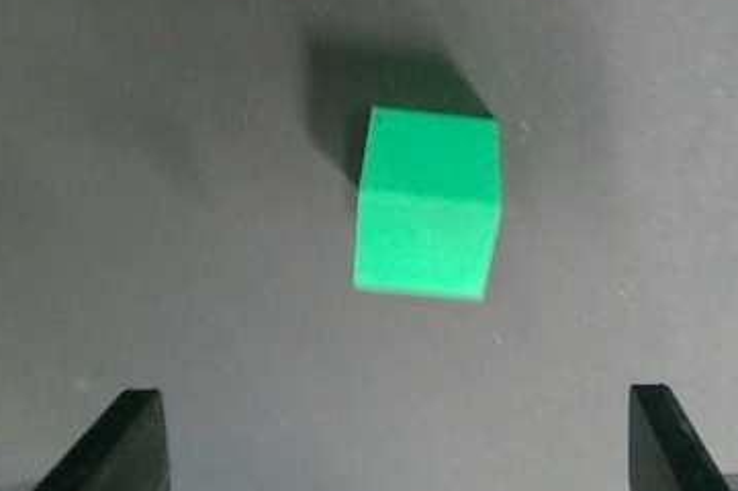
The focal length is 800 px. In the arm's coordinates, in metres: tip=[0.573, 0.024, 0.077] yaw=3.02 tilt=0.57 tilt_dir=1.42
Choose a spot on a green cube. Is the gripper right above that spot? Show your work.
Green cube: at (426, 201)
Going straight down, the gripper lands at: (410, 267)
Error right in the picture ≈ 0.004 m
Error up in the picture ≈ 0.022 m
Picture right, in the arm's axes = (cos(yaw), sin(yaw)) = (cos(3.02), sin(3.02)) = (-0.993, 0.121)
Picture up, in the arm's axes = (-sin(yaw), cos(yaw)) = (-0.121, -0.993)
Move = error right · picture right + error up · picture up = 0.004 · (-0.993, 0.121) + 0.022 · (-0.121, -0.993) = (-0.007, -0.021) m
New position = tip + move = (0.573, 0.024) + (-0.007, -0.021) = (0.566, 0.003) m
Distance to move = √((-0.007)² + (-0.021)²) = 0.022 m
Lined up (within 0.02 m)? 0.022 ≥ 0.02, so no
